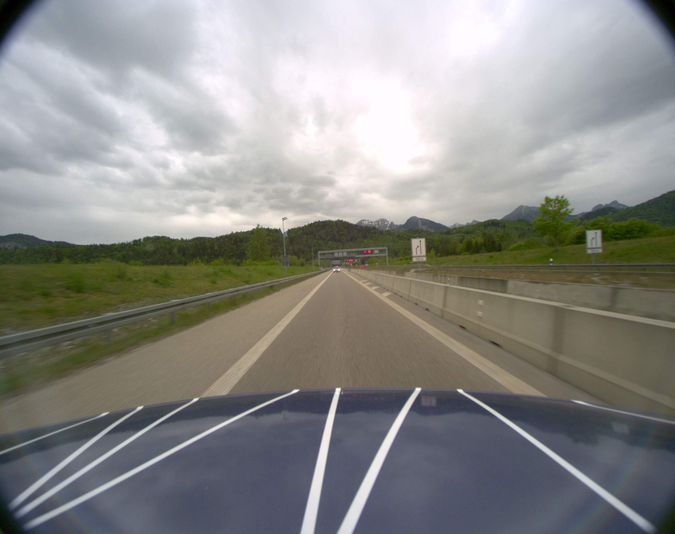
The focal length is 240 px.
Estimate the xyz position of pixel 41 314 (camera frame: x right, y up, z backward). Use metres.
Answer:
(-9.28, -1.40, -7.40)

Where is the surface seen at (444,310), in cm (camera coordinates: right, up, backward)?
(295, -113, -661)

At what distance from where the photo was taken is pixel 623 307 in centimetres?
538

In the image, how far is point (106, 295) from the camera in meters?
10.3

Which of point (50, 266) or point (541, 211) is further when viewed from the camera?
point (541, 211)

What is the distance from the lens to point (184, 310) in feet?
23.4

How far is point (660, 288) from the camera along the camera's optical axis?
5.49 meters

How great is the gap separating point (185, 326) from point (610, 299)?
11315mm

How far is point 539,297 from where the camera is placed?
7.65 m

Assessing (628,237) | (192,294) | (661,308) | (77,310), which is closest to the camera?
(661,308)

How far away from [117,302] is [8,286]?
2.97 m

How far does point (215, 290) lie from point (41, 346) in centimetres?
1366

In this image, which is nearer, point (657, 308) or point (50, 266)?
point (657, 308)

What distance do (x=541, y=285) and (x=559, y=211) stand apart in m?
29.5

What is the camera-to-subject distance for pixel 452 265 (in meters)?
50.0

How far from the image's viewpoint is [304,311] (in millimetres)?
9061

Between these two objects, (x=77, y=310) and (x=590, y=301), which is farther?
(x=77, y=310)

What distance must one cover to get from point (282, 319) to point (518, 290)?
843cm

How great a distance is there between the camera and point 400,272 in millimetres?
24993

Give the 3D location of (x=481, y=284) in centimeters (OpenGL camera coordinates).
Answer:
(653, -67, -1089)

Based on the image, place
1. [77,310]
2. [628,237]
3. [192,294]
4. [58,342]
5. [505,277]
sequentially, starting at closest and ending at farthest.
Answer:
[58,342] < [77,310] < [505,277] < [192,294] < [628,237]

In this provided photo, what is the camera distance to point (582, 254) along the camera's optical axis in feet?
83.4

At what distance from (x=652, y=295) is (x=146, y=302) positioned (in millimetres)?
16777
